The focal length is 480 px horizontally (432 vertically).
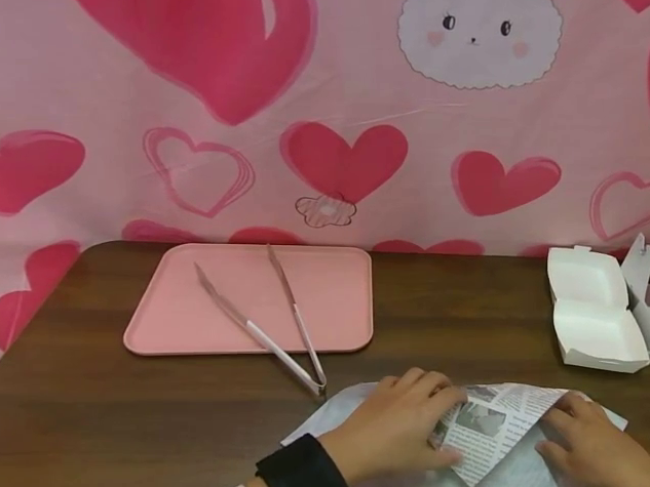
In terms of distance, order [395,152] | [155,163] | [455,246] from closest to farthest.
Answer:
[395,152] → [155,163] → [455,246]

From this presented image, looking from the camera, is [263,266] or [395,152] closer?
[395,152]

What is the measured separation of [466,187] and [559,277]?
22.8cm

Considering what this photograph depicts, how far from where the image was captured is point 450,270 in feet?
2.60

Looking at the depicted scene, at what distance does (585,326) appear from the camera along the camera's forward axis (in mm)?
620

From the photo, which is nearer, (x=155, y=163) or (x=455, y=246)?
(x=155, y=163)

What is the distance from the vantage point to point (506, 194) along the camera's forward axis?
0.67 metres

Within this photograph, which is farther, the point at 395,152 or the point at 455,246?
the point at 455,246

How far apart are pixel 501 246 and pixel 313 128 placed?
0.39m

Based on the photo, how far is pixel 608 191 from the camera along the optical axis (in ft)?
2.09

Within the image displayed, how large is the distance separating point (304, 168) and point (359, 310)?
0.751 ft

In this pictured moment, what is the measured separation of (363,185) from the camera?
67.6 cm

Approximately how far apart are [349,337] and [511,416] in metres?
0.24

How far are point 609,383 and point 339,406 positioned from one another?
35.5cm

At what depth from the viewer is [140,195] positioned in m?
0.74

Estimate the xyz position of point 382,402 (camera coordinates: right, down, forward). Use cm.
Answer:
(5.8, 17.7, 48.3)

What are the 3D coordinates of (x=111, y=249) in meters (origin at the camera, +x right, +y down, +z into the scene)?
(-0.320, 0.010, 0.839)

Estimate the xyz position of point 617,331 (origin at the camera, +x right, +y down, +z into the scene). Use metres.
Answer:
(0.413, 0.142, 0.619)

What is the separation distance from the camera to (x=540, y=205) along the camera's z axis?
67.5cm

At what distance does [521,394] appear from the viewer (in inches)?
20.49

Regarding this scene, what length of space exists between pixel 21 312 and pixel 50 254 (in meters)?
0.09

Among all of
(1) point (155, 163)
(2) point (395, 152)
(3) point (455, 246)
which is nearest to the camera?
(2) point (395, 152)

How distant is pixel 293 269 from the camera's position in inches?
28.96
